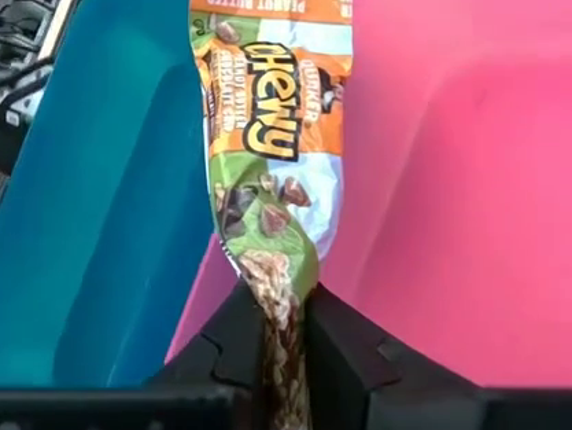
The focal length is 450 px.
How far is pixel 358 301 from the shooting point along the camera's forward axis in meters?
0.163

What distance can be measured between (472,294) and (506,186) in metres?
0.034

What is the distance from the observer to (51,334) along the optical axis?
0.939 feet

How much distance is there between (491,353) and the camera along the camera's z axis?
5.26 inches

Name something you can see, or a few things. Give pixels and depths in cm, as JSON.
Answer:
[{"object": "granola bar", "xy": [264, 149], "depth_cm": 9.5}]

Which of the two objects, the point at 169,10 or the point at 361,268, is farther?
the point at 169,10

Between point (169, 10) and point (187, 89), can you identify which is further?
point (187, 89)

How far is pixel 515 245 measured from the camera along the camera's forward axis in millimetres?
137

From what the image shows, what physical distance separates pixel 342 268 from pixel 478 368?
0.053 m

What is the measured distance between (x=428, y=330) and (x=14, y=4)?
2.002 meters

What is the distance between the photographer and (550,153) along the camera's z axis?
0.451 ft

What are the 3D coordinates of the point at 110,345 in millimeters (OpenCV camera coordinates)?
(-108, 80, 260)

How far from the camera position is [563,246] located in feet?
0.426

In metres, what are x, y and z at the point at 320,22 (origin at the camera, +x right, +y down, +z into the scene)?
(0.007, -0.044, 0.102)

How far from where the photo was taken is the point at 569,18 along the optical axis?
0.439 ft

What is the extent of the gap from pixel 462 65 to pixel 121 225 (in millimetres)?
219

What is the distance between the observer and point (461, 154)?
6.02 inches

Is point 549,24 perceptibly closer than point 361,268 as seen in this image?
Yes
